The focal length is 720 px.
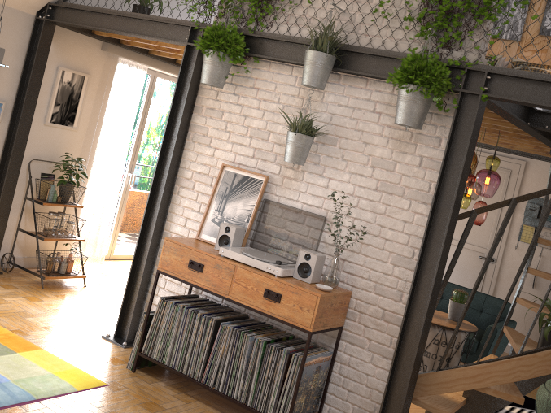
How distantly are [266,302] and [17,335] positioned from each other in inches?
75.3

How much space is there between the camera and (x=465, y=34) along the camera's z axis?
4.42m

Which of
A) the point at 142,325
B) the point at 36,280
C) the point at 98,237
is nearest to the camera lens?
the point at 142,325

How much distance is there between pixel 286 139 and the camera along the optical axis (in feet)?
15.7

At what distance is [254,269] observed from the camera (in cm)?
462

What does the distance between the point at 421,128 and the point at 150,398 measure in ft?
8.00

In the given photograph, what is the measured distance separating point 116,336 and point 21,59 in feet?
8.82

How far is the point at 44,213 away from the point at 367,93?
12.7ft

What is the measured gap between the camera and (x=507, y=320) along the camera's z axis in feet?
17.5

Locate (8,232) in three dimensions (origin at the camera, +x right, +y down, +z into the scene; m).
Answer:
(-2.52, 0.25, 6.88)

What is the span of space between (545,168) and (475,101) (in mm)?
4808

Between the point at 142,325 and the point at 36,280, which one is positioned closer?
the point at 142,325

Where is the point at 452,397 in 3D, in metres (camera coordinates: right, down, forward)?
(1.16, 1.25, 4.84)

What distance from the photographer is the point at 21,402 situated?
164 inches

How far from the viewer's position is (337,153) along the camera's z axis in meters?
4.85

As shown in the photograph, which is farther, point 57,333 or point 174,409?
point 57,333

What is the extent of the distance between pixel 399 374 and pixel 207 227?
169cm

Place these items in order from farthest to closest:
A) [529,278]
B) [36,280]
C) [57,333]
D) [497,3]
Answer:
[529,278] → [36,280] → [57,333] → [497,3]

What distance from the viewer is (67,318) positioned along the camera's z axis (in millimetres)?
5910

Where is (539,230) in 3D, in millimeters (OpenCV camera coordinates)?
(1586, 143, 4346)

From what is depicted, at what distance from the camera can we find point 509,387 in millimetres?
4547

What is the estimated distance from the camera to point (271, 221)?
507 cm

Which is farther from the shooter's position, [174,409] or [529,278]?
[529,278]
